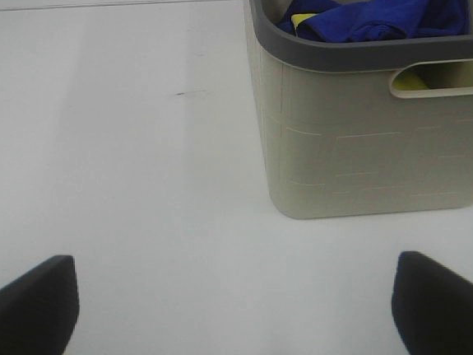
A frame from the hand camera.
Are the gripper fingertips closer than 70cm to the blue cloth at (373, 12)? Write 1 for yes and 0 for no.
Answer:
1
